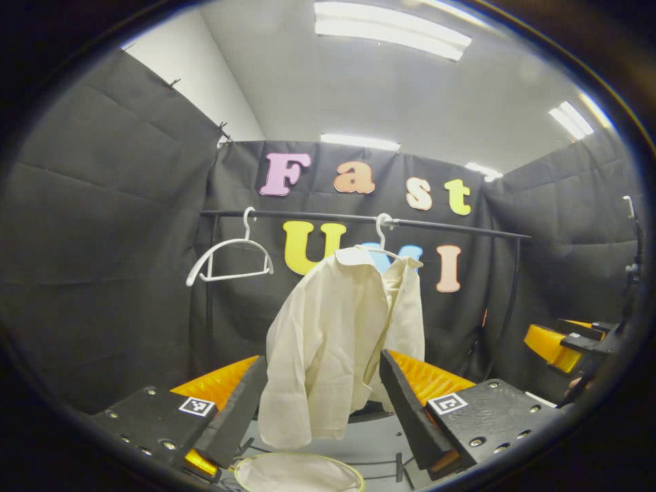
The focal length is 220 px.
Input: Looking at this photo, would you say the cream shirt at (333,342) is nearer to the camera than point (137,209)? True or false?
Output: True.
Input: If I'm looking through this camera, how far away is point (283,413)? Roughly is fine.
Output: Roughly 33cm from the viewpoint.
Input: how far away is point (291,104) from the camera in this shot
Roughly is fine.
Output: Depth: 206cm.
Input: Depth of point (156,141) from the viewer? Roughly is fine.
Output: I'd estimate 68cm.
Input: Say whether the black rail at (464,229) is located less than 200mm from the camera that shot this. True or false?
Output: False.
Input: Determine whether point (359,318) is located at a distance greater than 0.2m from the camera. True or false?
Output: True.
